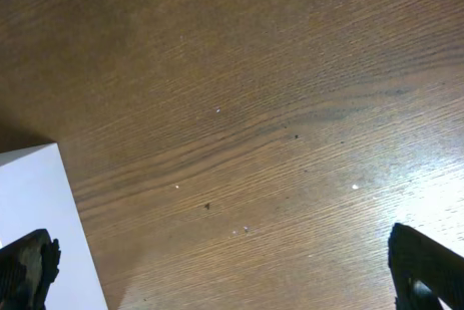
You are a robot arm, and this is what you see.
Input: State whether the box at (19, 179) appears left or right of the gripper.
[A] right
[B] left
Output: [B] left
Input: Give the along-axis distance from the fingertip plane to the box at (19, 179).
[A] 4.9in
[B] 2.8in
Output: [A] 4.9in
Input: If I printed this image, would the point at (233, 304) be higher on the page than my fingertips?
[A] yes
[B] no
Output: [B] no
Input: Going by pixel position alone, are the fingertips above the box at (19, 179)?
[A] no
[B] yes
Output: [A] no
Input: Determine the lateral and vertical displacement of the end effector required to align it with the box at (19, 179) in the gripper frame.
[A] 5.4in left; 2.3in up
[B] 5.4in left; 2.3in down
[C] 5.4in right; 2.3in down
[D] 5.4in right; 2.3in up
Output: [B] 5.4in left; 2.3in down
